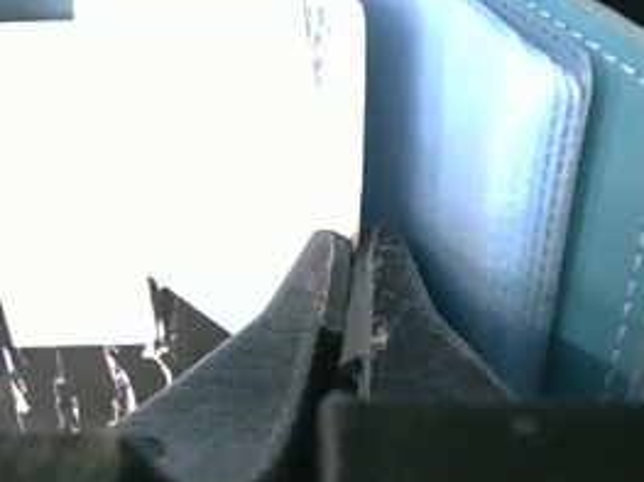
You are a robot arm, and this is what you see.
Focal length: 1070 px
How far back from the lens is the surface at column 625, row 50? [centimetres] Write numbers in words. -> Eleven centimetres.
Please estimate how far the surface at column 1, row 326 lies from the surface at column 625, row 50. [centimetres] Write numbers in words. -> Eighteen centimetres.
Q: distance between the surface at column 441, row 358 and the surface at column 637, row 64? [centimetres] Write numbers in words. -> Four centimetres.
Farther one, the surface at column 495, row 128 or the surface at column 1, row 326? -> The surface at column 1, row 326.
How far apart are the surface at column 495, row 128 and the surface at column 608, row 272 in real space, point to point? [centimetres] Write numbers in words. -> Two centimetres.
